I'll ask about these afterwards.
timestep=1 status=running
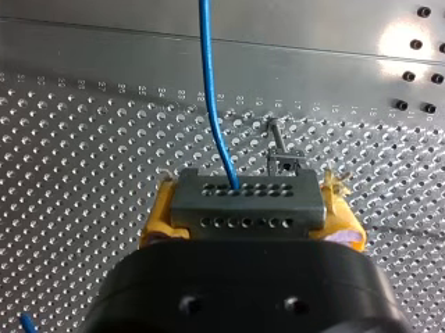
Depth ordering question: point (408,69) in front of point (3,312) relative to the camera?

Yep

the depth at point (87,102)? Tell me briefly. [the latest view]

Looks like 46.5 cm.

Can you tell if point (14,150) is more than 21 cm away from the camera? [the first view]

Yep

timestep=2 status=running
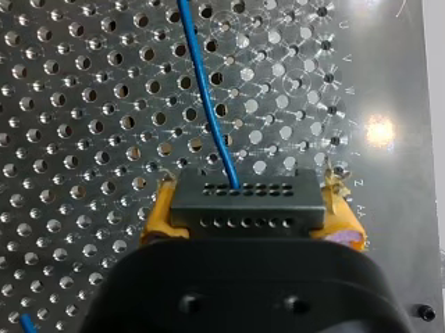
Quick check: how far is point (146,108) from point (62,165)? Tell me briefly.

roughly 6.7 cm

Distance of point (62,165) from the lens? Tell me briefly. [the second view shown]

Close to 28.5 cm.

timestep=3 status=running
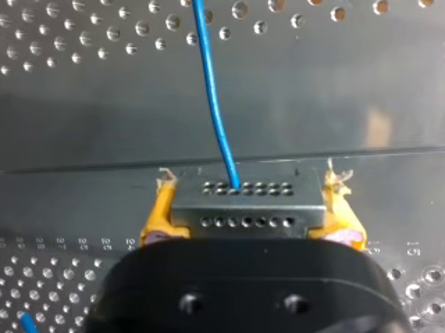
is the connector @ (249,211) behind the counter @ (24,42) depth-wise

Nope

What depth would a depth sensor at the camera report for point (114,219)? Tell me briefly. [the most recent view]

Around 30.1 cm.

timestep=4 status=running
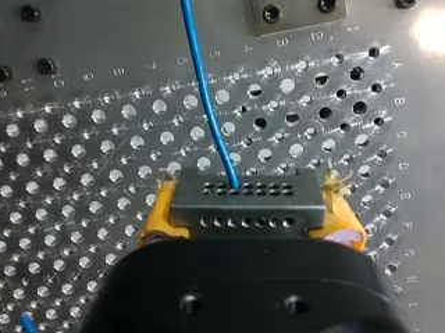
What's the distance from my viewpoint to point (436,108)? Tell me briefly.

Maybe 25.9 cm.

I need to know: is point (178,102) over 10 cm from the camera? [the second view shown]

Yep

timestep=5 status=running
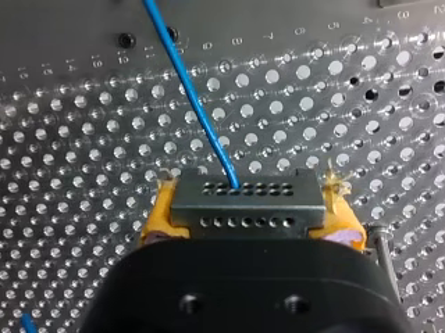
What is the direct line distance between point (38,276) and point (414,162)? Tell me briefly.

roughly 32.2 cm

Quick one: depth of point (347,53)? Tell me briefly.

Depth: 26.1 cm.

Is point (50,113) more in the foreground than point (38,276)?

Yep

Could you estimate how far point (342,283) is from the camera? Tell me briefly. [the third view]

7.6 cm.

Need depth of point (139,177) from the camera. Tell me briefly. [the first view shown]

That's 49.2 cm.

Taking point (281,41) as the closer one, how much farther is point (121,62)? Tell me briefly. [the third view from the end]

3.5 cm farther.

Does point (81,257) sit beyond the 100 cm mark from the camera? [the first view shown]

Nope

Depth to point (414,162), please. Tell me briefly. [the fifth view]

Point (414,162) sits about 28.3 cm away.

